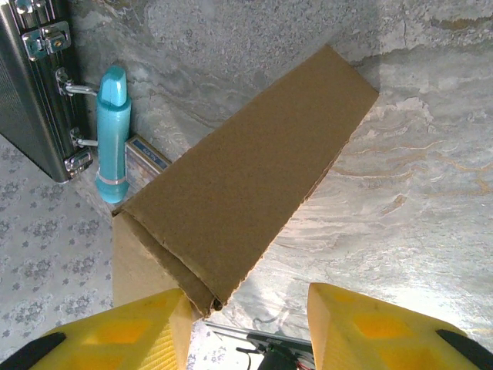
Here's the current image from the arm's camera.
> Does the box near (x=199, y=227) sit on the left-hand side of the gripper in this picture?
Yep
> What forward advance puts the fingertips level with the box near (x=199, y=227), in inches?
Roughly 0.4 in
